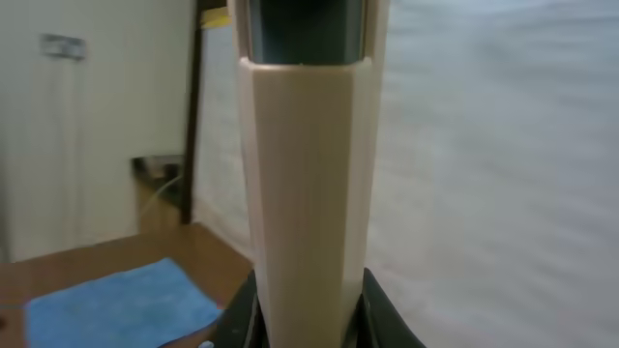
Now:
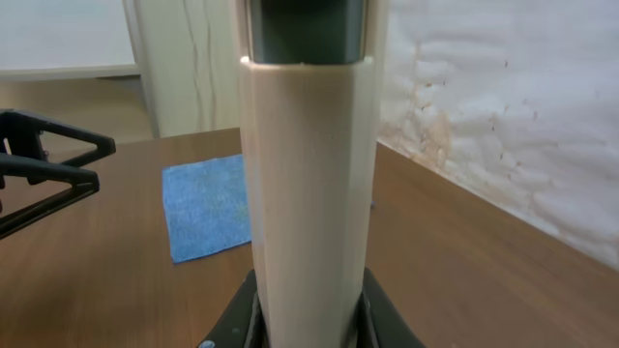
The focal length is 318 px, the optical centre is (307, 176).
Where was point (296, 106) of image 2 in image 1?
moved
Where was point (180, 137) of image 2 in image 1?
[45, 258]
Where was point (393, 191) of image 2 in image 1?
hidden
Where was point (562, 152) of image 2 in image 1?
hidden
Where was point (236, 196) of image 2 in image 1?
[106, 323]
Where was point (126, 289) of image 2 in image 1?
out of view
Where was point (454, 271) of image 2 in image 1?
out of view
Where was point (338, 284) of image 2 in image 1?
moved
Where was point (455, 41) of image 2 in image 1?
hidden
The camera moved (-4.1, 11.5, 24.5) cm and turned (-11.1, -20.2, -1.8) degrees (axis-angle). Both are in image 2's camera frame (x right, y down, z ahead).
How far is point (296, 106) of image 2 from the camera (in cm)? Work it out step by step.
Match in image 1: it moved, so can't triangulate
Depth by eye: about 5.0 cm
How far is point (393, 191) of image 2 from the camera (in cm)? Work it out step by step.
Match in image 1: hidden, so can't triangulate
Depth by eye: about 56.4 cm
